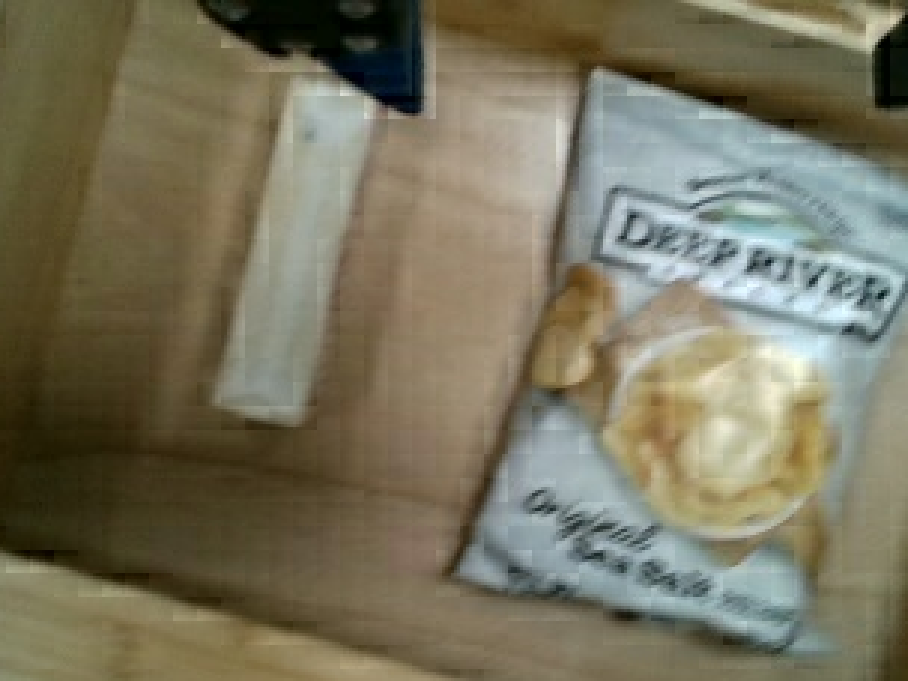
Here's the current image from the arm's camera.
width of the bag?
0.113 meters

The bag — real length?
0.172 meters

